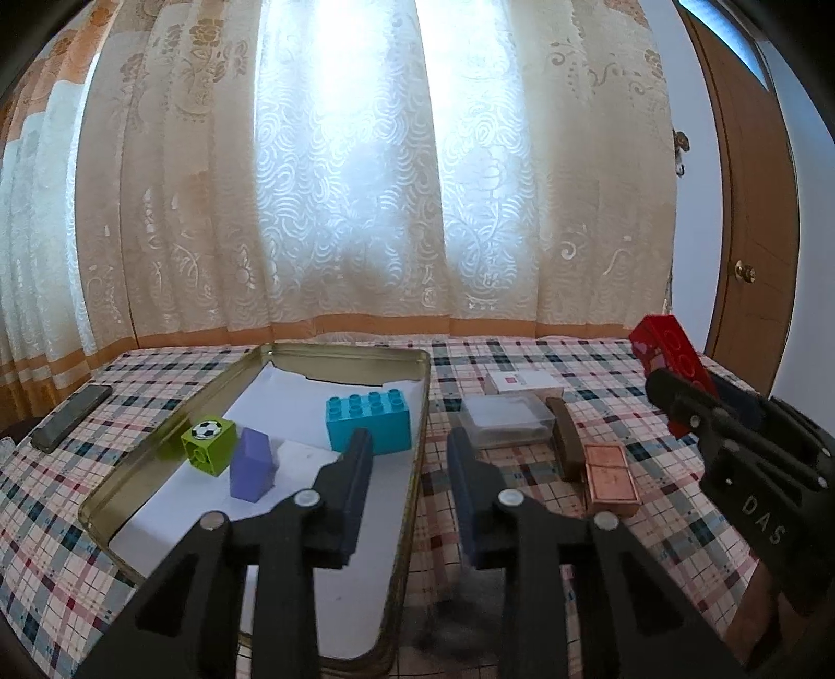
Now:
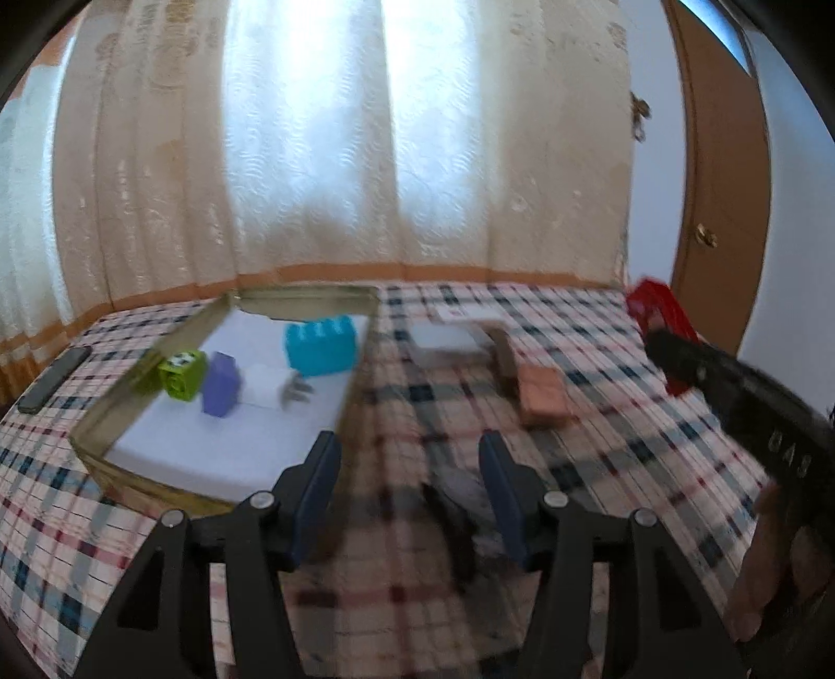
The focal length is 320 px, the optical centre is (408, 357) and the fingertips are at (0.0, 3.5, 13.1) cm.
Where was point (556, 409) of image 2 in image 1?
[623, 495]
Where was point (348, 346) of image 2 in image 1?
[399, 428]
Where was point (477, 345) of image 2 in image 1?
[538, 421]
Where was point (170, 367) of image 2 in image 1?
[194, 439]
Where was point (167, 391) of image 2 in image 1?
[190, 461]
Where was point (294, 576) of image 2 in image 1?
out of view
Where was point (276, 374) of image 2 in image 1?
[316, 458]
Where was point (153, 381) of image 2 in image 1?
[175, 449]
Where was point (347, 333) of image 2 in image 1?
[398, 413]
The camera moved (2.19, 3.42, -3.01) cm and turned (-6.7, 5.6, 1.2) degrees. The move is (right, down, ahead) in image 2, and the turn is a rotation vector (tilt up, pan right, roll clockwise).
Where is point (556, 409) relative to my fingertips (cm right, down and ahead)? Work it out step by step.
In image 1: (623, 495)
Lens distortion: too large to triangulate
Depth ≈ 22.8 cm
Right of the camera ≈ 11.5 cm
Down from the camera ≈ 4.0 cm
Offset = (right, down, depth) - fingertips = (11.5, 4.0, 22.8) - (0.0, 3.5, 13.1) = (11.5, 0.5, 9.7) cm
If I closed now, would that point be between the fingertips? no
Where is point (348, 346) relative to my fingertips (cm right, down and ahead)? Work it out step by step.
In image 1: (399, 428)
Lens distortion: small
Corrected for the turn = (399, 428) rotated by (6.7, -5.6, -1.2) degrees = (369, 390)
Parallax in y = 390 - 346 = 44 px
Pixels from centre = 390 - 357 = 33 px
Depth = (focal length · move down - pixels from centre · move ahead) / parallax = (320 · 3.42 - 33 · (-3.01)) / 44 = (1094.4 - (-99.33)) / 44 = 1193.73 / 44 = 27.1 cm
Right of the camera = (x - centre x) · depth / focal length = (348 - 408) · 27.1 / 320 = -5.1 cm
Down from the camera = (y - centre y) · depth / focal length = (346 - 357) · 27.1 / 320 = -0.9 cm
Offset = (right, down, depth) - fingertips = (-5.1, -0.9, 27.1) - (0.0, 3.5, 13.1) = (-5.1, -4.4, 14.0) cm
If I closed now, would that point be between the fingertips? no
